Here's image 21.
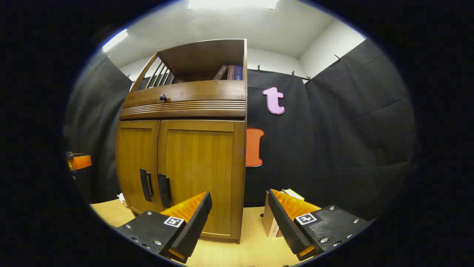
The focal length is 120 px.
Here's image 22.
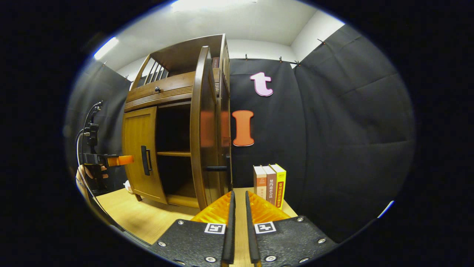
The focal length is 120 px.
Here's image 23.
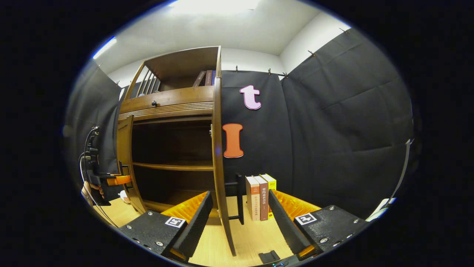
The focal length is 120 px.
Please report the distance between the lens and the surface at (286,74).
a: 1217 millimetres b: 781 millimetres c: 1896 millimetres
a

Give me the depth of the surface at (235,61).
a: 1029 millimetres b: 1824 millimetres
b

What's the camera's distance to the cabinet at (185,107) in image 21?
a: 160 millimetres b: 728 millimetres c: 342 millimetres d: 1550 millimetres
c

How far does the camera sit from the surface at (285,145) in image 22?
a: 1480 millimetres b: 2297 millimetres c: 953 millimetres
c

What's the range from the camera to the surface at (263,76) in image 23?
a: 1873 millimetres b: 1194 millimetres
b

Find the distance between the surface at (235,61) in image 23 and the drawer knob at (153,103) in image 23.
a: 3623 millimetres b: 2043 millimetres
b

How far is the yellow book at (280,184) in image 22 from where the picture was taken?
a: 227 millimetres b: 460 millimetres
b

